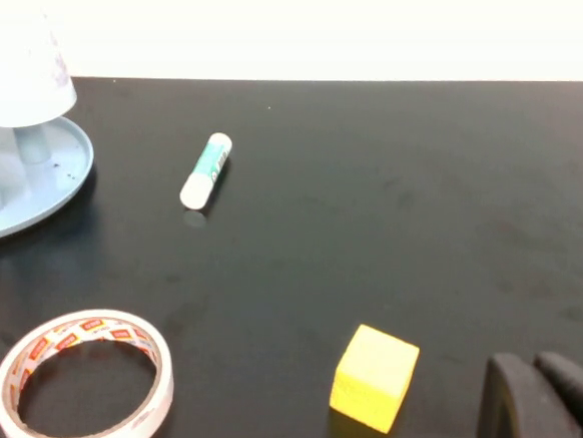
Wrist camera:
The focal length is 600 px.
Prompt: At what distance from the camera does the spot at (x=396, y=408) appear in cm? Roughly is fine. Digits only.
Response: 33

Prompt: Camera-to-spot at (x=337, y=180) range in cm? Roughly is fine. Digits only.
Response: 54

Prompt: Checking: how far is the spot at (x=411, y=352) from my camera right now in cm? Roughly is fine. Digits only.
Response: 35

